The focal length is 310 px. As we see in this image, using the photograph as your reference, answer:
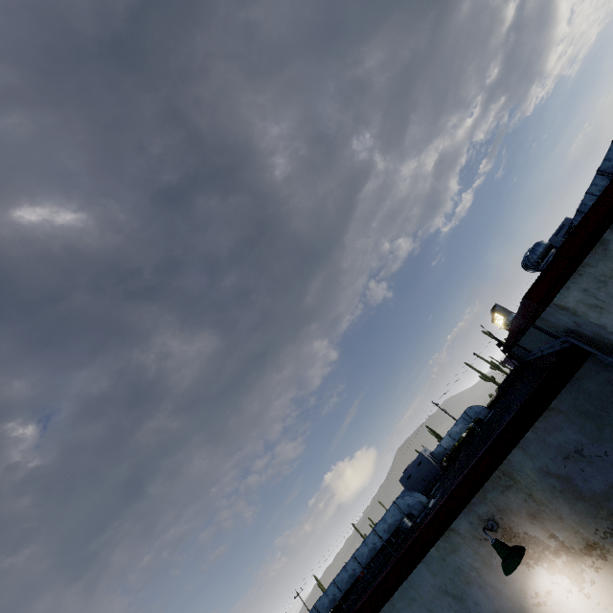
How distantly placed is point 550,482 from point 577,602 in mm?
1469

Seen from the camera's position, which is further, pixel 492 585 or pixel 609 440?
pixel 492 585

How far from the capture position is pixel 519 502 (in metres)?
4.62

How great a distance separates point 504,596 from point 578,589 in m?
0.95

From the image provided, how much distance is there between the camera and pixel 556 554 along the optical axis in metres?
4.31

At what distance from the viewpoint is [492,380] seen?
6762 cm

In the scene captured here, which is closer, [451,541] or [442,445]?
[451,541]

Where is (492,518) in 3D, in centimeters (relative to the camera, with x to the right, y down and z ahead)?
(288, 328, 474)

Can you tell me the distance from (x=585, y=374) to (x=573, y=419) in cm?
67

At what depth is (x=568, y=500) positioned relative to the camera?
4.35 metres

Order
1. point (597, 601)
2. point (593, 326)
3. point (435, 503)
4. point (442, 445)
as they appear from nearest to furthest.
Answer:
point (593, 326) → point (597, 601) → point (435, 503) → point (442, 445)

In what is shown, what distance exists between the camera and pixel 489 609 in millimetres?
4570

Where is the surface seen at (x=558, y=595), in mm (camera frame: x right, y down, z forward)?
(3484, 3986, 4230)

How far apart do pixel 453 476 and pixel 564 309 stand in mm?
6403

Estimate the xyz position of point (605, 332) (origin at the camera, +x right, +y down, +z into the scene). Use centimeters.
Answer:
(331, 29, 339)

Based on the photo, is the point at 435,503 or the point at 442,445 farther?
the point at 442,445

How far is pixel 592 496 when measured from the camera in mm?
4234

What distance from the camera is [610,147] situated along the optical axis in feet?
19.9

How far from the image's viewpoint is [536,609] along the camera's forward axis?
4.32 m

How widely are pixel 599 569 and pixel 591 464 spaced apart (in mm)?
1314

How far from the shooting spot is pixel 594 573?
4098 millimetres

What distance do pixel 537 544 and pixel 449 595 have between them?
5.30 feet

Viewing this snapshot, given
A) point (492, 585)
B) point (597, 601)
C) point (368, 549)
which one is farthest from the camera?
point (368, 549)
